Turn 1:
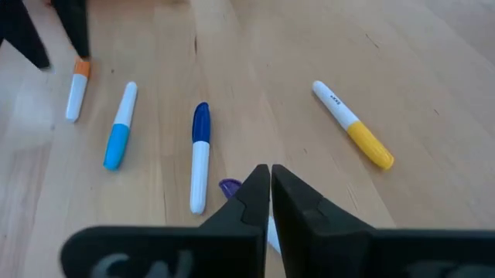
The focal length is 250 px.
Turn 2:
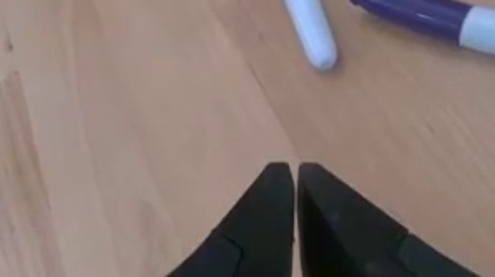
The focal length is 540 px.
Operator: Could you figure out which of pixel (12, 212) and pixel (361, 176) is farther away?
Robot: pixel (12, 212)
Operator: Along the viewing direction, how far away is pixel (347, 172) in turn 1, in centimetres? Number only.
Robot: 17.3
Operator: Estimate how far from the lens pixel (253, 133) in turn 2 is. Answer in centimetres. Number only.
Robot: 18.3
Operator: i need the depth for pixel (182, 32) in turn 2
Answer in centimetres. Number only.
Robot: 21.2
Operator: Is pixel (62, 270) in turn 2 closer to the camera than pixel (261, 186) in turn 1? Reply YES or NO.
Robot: NO
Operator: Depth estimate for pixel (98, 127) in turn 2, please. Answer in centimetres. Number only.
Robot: 21.3
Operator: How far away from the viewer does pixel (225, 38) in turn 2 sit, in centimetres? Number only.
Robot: 20.2
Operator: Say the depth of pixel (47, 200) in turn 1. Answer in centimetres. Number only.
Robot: 18.5
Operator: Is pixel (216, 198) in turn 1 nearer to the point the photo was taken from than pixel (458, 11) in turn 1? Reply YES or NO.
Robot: YES
